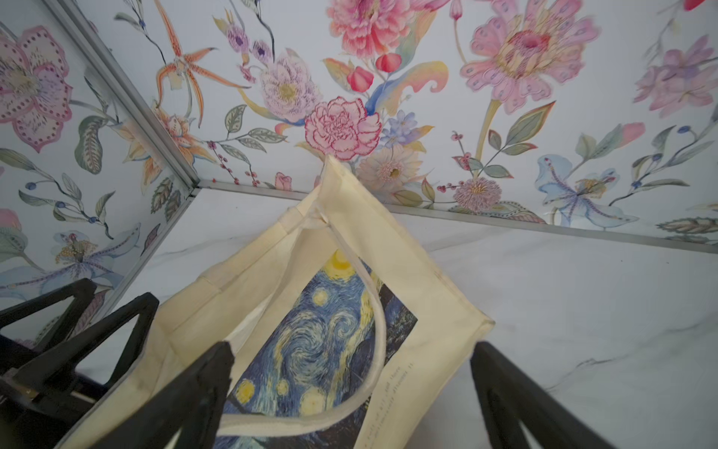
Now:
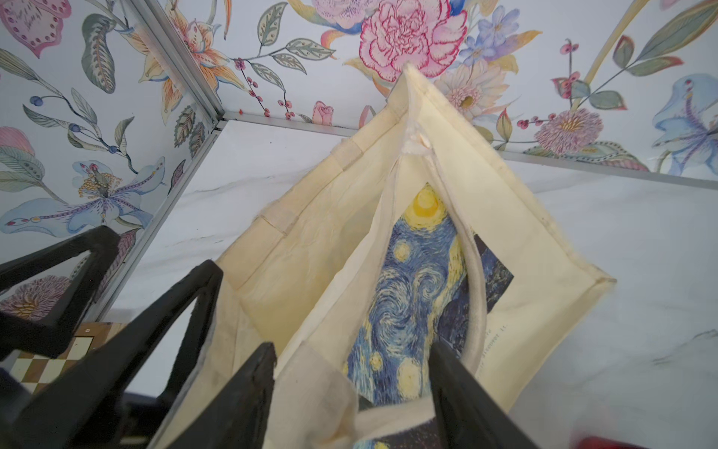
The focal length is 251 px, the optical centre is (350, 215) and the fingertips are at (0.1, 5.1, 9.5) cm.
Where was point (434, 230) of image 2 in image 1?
[349, 280]
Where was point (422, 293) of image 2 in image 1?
[337, 333]
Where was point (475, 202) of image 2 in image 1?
[382, 258]
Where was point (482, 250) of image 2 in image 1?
[389, 297]
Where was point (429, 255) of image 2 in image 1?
[345, 300]
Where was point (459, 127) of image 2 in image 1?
[369, 200]
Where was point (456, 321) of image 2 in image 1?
[368, 359]
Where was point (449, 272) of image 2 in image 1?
[361, 315]
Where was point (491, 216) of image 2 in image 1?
[396, 270]
